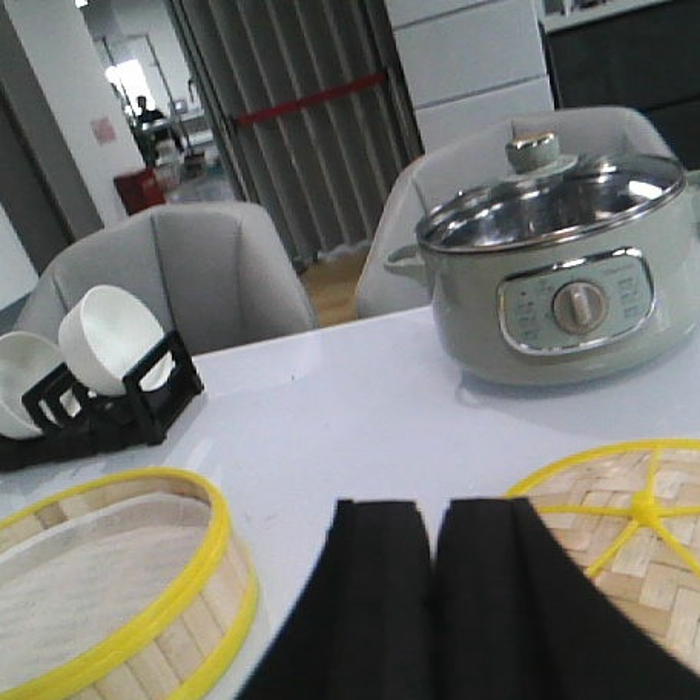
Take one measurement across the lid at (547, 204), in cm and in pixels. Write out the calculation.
Real size ≈ 23.2 cm
Edges: (420, 243), (680, 165)
Size in the image = √((680 - 420)² + (243 - 165)²) = 271 px
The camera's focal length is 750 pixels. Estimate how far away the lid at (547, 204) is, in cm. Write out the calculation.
Depth = focal length · real size / size in the image = 750 · 23.2 / 271 = 64.2 cm
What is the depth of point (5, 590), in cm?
53.0
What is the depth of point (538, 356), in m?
0.600
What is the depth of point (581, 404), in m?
0.614
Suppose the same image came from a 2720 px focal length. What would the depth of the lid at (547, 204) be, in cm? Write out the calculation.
Depth = focal length · real size / size in the image = 2720 · 23.2 / 271 = 232.9 cm
